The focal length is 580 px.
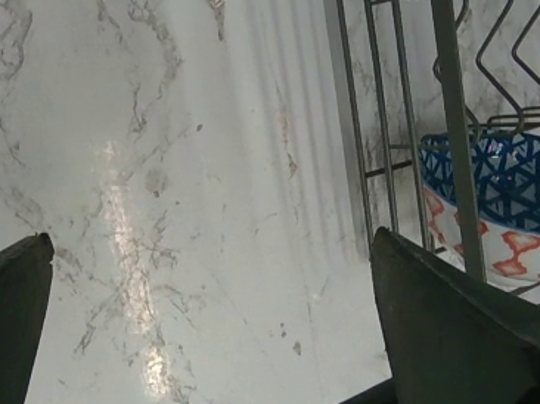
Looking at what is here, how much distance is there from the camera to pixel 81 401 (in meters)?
0.291

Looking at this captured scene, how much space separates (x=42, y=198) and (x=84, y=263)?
3.9cm

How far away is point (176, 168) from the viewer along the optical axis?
0.303 meters

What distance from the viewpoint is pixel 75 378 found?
28.8cm

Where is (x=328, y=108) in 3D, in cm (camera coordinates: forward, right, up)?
(34.8, 3.4, 5.6)

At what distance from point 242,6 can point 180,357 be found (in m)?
0.195

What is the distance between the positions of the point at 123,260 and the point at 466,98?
261 millimetres

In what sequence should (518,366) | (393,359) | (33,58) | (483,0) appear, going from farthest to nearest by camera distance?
(483,0), (33,58), (393,359), (518,366)

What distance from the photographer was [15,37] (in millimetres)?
253

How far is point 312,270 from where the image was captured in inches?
14.03

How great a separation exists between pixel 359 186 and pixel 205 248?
0.110m

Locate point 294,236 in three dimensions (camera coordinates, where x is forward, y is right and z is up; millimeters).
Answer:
(346, 14, -20)

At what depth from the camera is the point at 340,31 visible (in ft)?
1.138

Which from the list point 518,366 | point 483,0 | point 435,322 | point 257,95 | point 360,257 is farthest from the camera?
point 483,0

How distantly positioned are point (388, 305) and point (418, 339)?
20 mm

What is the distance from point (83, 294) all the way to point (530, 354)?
24.4cm

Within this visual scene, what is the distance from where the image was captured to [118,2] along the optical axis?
0.276 meters

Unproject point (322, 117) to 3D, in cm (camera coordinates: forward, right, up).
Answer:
(34.7, 3.1, 5.1)

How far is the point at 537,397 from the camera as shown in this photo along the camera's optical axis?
3.01 inches

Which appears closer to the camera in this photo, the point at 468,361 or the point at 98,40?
the point at 468,361

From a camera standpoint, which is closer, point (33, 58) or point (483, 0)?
point (33, 58)

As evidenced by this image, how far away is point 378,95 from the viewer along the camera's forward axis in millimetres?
367

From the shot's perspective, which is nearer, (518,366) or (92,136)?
(518,366)
